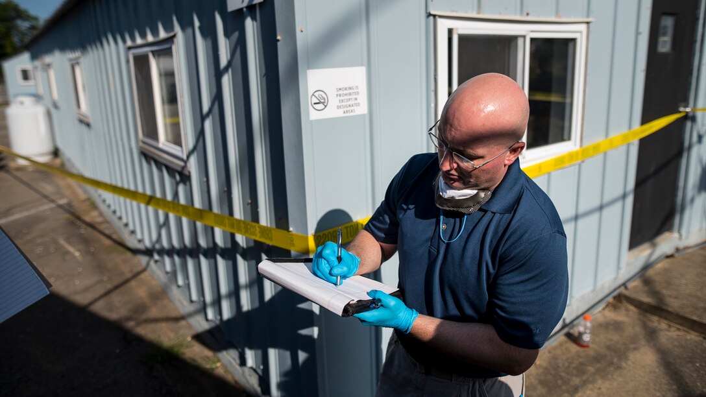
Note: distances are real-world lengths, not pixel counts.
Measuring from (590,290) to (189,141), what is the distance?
3.84m

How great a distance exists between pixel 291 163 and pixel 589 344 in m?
3.22

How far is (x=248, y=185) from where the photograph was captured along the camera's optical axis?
3.08 meters

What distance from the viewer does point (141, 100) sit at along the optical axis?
16.8 feet

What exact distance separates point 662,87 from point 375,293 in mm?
4566

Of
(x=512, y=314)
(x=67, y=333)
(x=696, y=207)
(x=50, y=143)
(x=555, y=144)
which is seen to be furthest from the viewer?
(x=50, y=143)

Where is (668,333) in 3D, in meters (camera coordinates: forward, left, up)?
(4.36, -2.81, -1.20)

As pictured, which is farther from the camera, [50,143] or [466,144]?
[50,143]

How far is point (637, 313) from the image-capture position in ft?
15.4

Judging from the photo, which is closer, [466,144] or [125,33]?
[466,144]

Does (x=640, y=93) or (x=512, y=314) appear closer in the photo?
(x=512, y=314)

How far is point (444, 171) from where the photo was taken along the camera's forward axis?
69.3 inches

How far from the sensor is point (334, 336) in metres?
2.84

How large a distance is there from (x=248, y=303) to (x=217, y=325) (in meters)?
1.04

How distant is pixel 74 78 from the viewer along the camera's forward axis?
8.95 m

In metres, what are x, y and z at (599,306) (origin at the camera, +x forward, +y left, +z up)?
(4.73, -2.37, -1.04)

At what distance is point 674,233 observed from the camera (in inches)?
224

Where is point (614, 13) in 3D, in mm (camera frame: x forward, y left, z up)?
(3980, -2124, 1503)

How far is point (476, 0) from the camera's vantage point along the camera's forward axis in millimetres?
3033

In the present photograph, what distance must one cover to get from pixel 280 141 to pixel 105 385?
274cm

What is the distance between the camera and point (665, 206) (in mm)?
5496

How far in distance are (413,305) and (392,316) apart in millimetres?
234

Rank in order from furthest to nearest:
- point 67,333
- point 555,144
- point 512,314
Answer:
point 67,333
point 555,144
point 512,314
